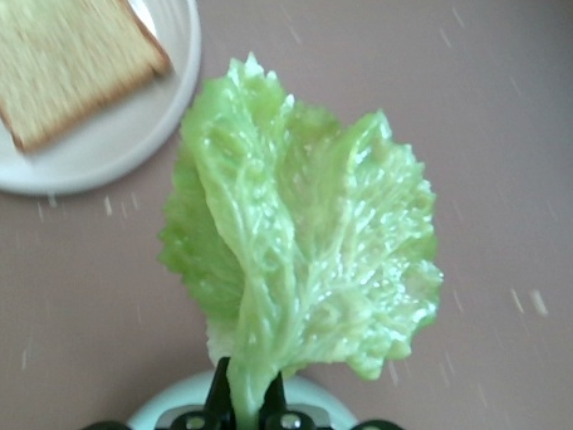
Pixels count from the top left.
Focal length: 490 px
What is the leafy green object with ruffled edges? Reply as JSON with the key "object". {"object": "lettuce leaf"}
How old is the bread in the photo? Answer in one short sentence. I can't tell how old the bread is from a photo.
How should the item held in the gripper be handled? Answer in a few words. Gently, so it doesn't tear.
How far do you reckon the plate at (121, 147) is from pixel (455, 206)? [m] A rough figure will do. Approximately 0.24 meters.
